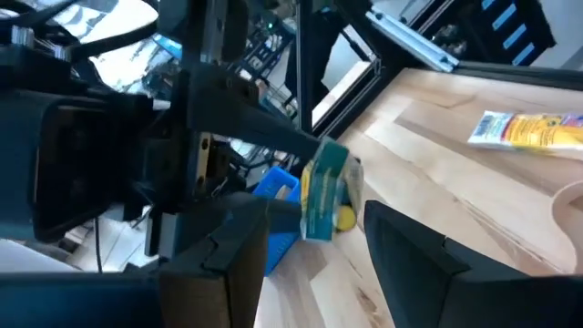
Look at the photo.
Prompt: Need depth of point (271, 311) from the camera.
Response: Roughly 374 mm from the viewpoint.

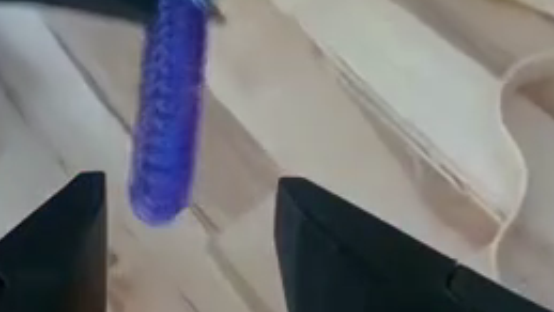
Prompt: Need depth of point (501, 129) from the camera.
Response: Roughly 282 mm from the viewpoint.

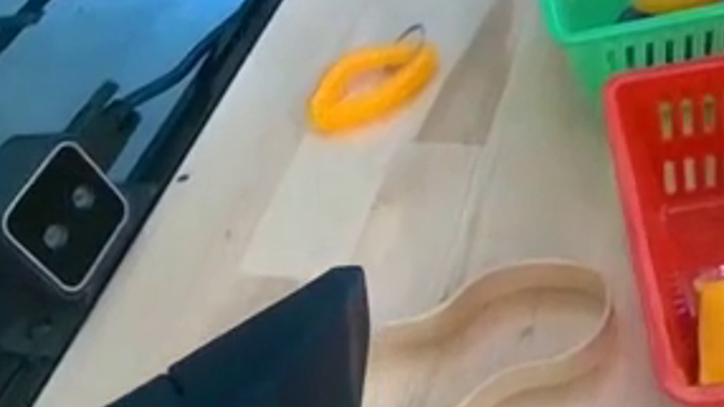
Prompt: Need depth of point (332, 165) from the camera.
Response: Roughly 343 mm from the viewpoint.

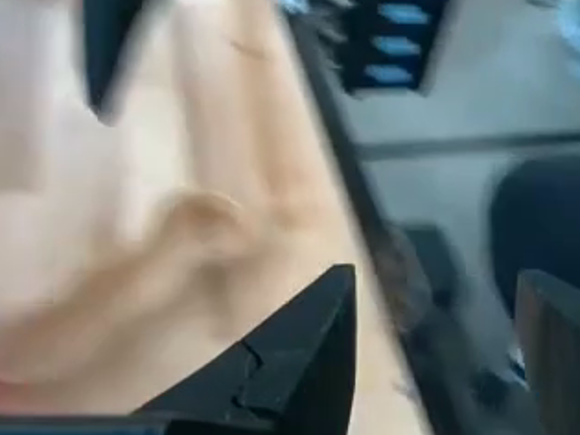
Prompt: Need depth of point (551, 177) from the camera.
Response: Roughly 759 mm from the viewpoint.

